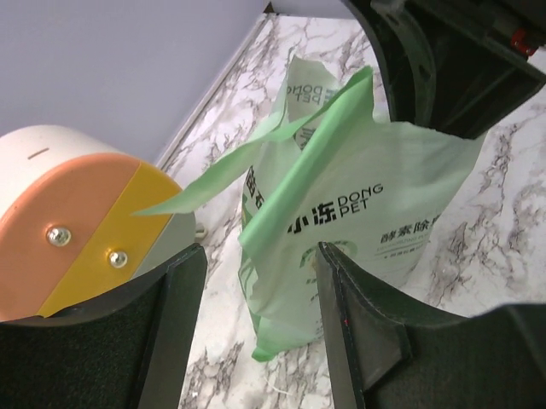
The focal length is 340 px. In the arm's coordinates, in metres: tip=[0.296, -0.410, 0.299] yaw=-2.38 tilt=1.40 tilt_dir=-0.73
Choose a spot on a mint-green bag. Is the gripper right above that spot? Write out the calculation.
Mint-green bag: pixel (368, 187)
Going straight down, the gripper lands at: (368, 336)
Error right in the image ≈ 0.046 m
Error up in the image ≈ 0.051 m
Image right, in the arm's axes = (cos(yaw), sin(yaw)) = (cos(-2.38), sin(-2.38)) = (-0.724, -0.690)
Image up, in the arm's axes = (-sin(yaw), cos(yaw)) = (0.690, -0.724)
Move = error right × image right + error up × image up = 0.046 × (-0.724, -0.690) + 0.051 × (0.690, -0.724) = (0.002, -0.069) m
Goal = tip + move = (0.296, -0.410) + (0.002, -0.069) = (0.298, -0.479) m
Length of the move = √(0.002² + (-0.069)²) = 0.069 m
Lined up (within 0.02 m)? 0.069 ≥ 0.02, so no
